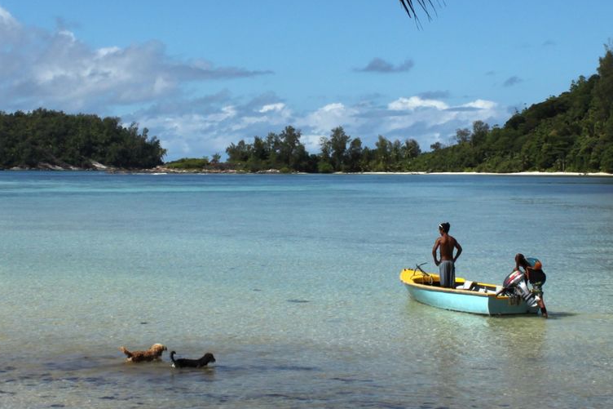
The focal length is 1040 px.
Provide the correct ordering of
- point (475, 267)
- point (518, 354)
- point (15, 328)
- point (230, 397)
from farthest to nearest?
point (475, 267) → point (15, 328) → point (518, 354) → point (230, 397)

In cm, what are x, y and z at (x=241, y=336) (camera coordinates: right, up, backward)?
(-114, -232, -1859)

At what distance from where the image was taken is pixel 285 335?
18828 mm

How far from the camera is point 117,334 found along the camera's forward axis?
18732mm

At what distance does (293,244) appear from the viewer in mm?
42283

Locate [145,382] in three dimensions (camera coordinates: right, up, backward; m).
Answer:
(-2.16, -2.38, -14.26)

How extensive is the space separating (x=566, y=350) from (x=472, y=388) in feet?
12.4

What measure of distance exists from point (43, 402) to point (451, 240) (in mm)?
10921

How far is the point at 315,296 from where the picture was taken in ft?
81.1

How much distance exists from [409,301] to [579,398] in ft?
33.0

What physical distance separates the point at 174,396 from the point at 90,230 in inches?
1533

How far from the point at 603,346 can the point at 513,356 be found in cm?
200

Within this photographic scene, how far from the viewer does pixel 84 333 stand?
18909mm

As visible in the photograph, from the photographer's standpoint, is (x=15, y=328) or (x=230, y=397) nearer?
(x=230, y=397)

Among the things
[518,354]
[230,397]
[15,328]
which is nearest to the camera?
[230,397]

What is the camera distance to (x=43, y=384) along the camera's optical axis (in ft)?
46.9

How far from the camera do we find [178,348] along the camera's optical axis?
56.6 ft

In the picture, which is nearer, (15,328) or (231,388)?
(231,388)

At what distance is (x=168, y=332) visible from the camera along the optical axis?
19.1 meters

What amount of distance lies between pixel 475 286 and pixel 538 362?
533cm

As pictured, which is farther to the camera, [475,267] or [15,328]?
[475,267]

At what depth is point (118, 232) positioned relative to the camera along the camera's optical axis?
50.2m

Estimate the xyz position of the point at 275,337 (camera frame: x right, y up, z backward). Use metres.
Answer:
(-0.53, -2.33, -18.54)
